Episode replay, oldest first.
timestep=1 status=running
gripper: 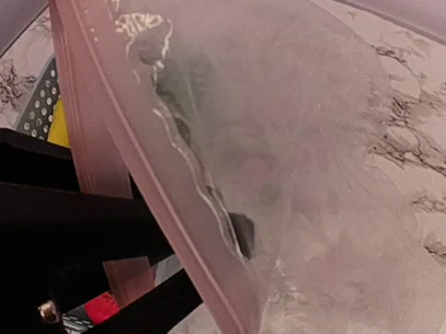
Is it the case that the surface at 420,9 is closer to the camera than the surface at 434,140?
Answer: no
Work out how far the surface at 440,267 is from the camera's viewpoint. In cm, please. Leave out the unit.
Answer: 33.9
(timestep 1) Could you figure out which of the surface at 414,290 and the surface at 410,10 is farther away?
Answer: surface at 410,10
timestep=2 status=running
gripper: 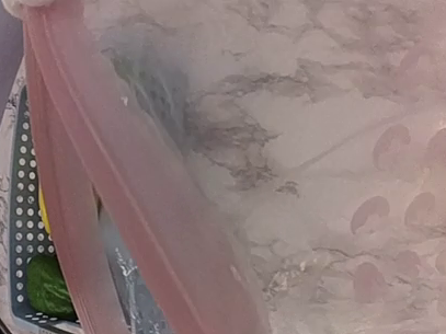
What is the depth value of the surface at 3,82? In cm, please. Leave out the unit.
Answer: 63.8
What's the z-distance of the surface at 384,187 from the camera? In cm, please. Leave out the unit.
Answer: 28.1
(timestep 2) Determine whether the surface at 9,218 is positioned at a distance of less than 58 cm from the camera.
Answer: yes
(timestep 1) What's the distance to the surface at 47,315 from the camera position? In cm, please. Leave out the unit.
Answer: 7.2
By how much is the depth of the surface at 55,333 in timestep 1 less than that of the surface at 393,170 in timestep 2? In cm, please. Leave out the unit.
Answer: 20.3
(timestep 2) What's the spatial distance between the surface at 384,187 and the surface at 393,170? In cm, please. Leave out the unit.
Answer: 1.6
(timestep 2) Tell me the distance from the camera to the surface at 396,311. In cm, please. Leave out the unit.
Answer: 26.1
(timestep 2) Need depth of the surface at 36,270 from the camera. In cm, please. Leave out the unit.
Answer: 37.4
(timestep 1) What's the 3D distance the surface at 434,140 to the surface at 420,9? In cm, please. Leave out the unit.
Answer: 21.3
